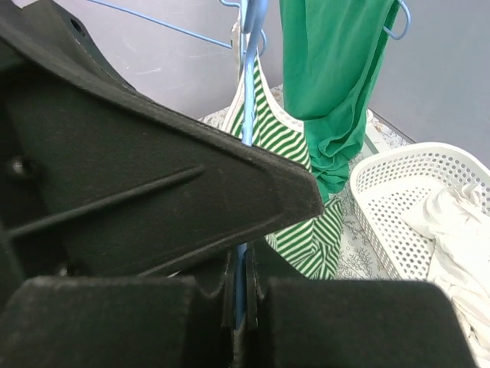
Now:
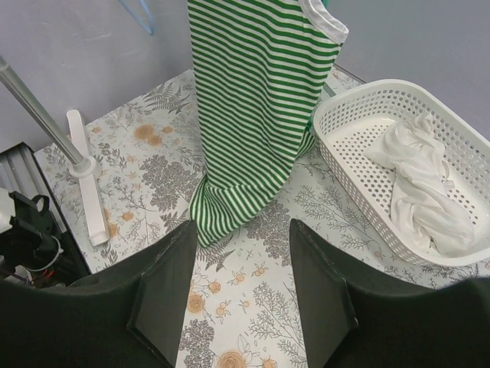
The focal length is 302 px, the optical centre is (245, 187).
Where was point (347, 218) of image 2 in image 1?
hidden
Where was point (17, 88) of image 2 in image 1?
hidden
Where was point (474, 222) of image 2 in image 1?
out of view
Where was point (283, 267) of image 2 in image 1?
hidden
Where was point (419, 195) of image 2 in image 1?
[460, 276]
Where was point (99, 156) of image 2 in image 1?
hidden
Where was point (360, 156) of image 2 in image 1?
[396, 219]
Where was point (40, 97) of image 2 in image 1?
hidden
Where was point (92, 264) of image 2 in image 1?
hidden
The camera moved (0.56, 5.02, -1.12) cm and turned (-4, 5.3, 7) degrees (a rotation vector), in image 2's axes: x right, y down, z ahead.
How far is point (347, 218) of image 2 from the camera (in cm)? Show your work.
In image 1: hidden, so can't triangulate
Depth ≈ 53.7 cm
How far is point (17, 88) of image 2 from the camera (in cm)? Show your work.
In image 1: hidden, so can't triangulate
Depth ≈ 44.6 cm
